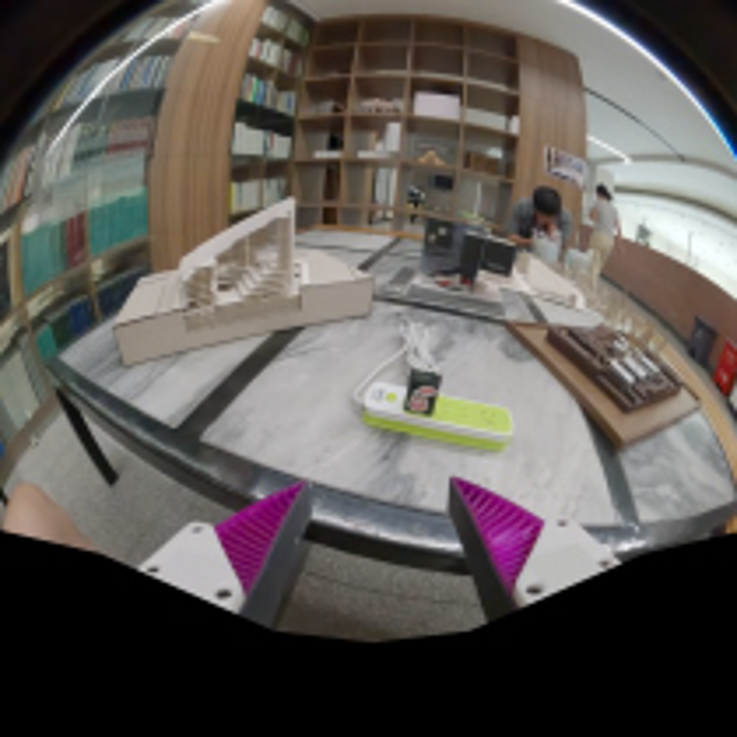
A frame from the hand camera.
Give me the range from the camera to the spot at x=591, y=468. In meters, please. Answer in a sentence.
In camera coordinates, the spot at x=591, y=468 has a depth of 0.331m.
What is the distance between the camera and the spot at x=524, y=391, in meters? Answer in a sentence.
In this image, the depth of the spot at x=524, y=391 is roughly 0.485m.
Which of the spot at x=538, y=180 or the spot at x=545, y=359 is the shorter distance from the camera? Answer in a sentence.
Of the spot at x=538, y=180 and the spot at x=545, y=359, the camera is closer to the spot at x=545, y=359.
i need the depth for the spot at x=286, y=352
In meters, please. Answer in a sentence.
Looking through the camera, the spot at x=286, y=352 is about 0.534m away.
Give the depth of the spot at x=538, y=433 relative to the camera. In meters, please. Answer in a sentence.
The camera's distance to the spot at x=538, y=433 comes out to 0.395m.
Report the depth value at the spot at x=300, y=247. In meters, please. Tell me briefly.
The spot at x=300, y=247 is at a depth of 1.315m.
